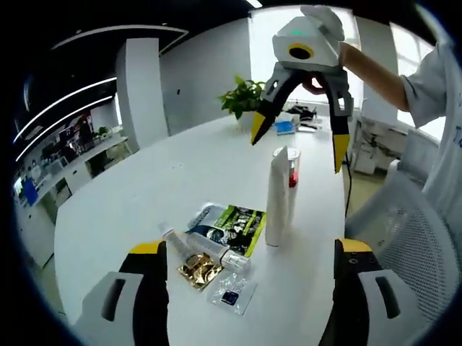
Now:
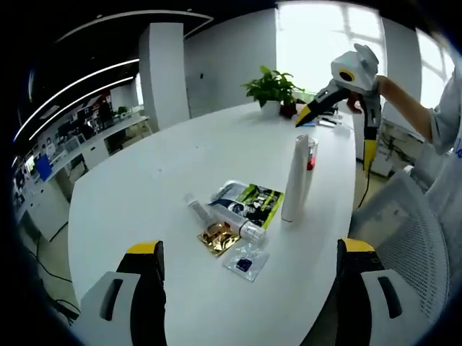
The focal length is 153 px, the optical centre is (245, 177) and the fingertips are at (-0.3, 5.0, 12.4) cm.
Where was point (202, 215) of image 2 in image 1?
[178, 247]
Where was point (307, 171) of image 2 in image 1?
[290, 188]
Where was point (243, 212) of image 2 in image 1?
[223, 238]
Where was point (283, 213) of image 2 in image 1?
[267, 237]
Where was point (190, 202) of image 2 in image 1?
[166, 232]
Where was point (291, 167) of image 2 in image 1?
[270, 184]
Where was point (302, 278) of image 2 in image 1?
[297, 306]
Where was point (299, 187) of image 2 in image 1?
[282, 207]
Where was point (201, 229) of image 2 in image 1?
[180, 261]
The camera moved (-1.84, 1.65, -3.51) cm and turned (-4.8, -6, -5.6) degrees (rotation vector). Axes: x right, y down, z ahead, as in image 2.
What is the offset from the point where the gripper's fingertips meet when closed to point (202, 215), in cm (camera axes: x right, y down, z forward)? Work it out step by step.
Same point in image 1: (178, 247)
Lens distortion: too large to triangulate
Estimated depth ~ 28.9 cm
Right of the camera ~ -8.6 cm
Down from the camera ~ 7.6 cm
Offset = (right, down, depth) - fingertips = (-8.6, 7.6, 28.9) - (-0.3, 5.0, 12.4) = (-8.3, 2.6, 16.5) cm
Would the fingertips close on that exact spot? no
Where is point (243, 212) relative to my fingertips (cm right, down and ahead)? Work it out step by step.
Same point in image 1: (223, 238)
Lens distortion: small
With the camera's turn undone = (223, 238) rotated by (4.8, 6, 5.6) degrees = (235, 221)
Shift in y = 221 - 212 = 9 px, too small to triangulate
Estimated depth ~ 32.6 cm
Right of the camera = (x - centre x) * depth / focal length = (243 - 245) * 32.6 / 153 = -0.4 cm
Down from the camera = (y - centre y) * depth / focal length = (212 - 177) * 32.6 / 153 = 7.5 cm
Offset = (right, down, depth) - fingertips = (-0.4, 7.5, 32.6) - (-0.3, 5.0, 12.4) = (-0.1, 2.5, 20.2) cm
Would the fingertips close on that exact spot? no
